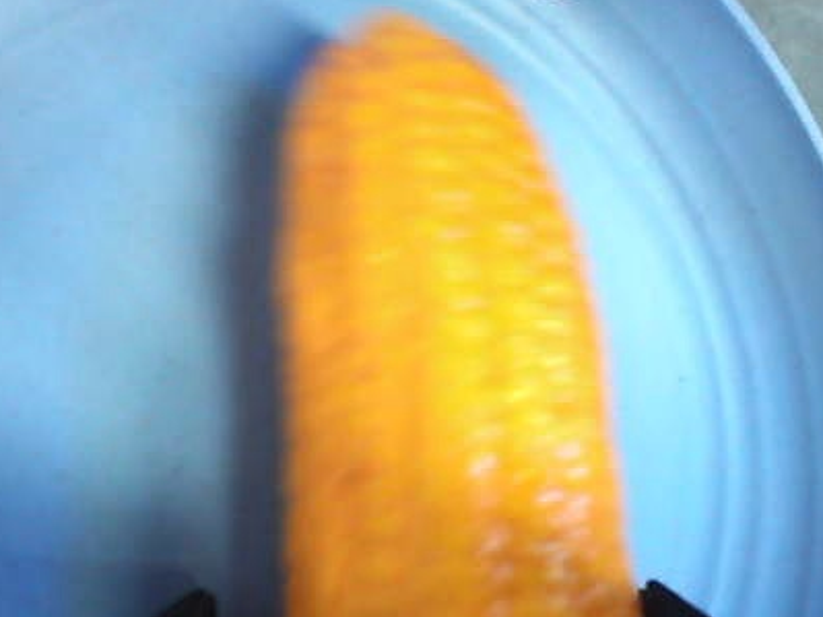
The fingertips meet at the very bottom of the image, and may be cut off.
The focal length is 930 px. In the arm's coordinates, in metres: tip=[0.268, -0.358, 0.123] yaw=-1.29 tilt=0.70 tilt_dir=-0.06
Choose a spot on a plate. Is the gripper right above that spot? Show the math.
Plate: at (23, 91)
Where the gripper would land: (438, 612)
Error right in the image ≈ -0.060 m
Error up in the image ≈ 0.074 m
Image right, in the arm's axes = (cos(yaw), sin(yaw)) = (cos(-1.29), sin(-1.29)) = (0.277, -0.961)
Image up, in the arm's axes = (-sin(yaw), cos(yaw)) = (0.961, 0.277)
Move = error right · image right + error up · image up = -0.060 · (0.277, -0.961) + 0.074 · (0.961, 0.277) = (0.054, 0.078) m
Target = tip + move = (0.268, -0.358) + (0.054, 0.078) = (0.322, -0.280) m
Distance to move = √(0.054² + 0.078²) = 0.095 m
Lined up (within 0.02 m)? 0.095 ≥ 0.02, so no
